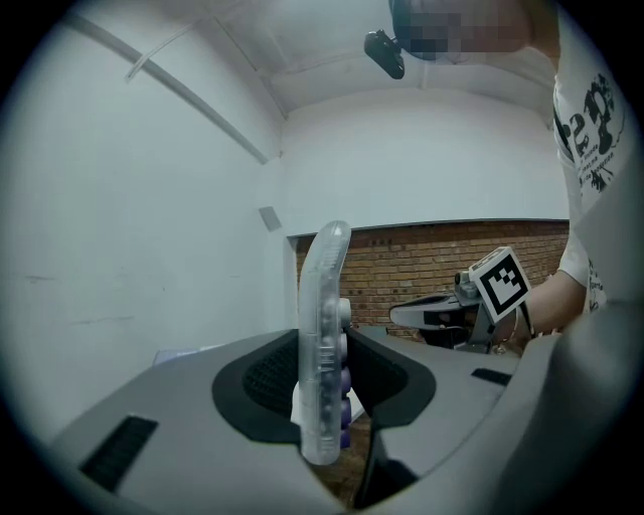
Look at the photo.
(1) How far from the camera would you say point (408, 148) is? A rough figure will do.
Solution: roughly 116 centimeters
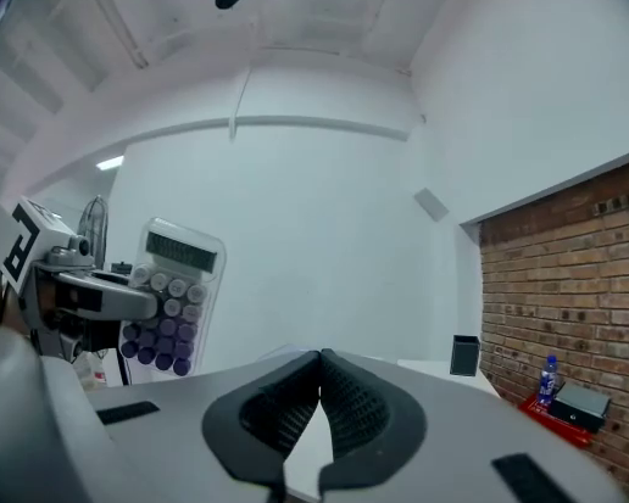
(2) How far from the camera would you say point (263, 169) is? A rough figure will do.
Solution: roughly 115 centimeters
